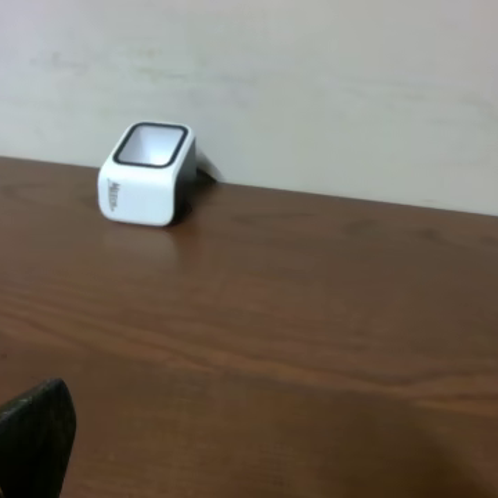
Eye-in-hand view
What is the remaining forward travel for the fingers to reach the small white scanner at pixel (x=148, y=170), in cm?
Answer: 39.9 centimetres
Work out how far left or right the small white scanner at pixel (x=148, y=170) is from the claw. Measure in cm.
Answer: Left: 15.5 centimetres
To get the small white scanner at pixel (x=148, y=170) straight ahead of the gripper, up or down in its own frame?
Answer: Down
